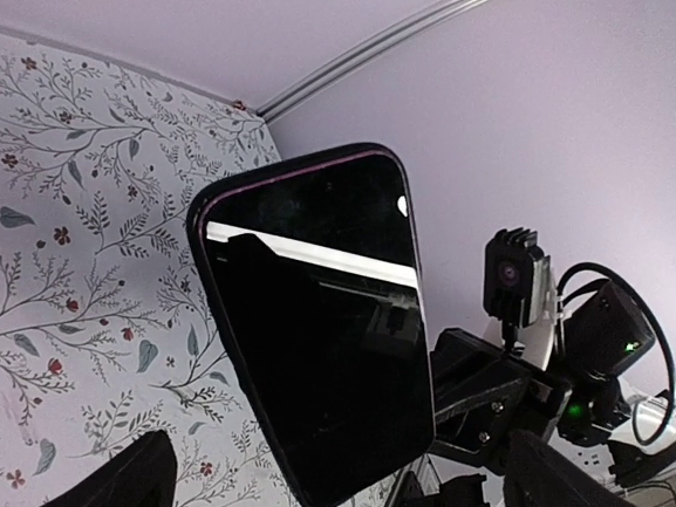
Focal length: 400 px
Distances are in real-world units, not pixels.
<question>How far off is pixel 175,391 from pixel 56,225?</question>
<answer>0.177 meters</answer>
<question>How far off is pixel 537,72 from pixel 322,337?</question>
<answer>0.706 meters</answer>
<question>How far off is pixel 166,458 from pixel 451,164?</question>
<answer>0.681 meters</answer>
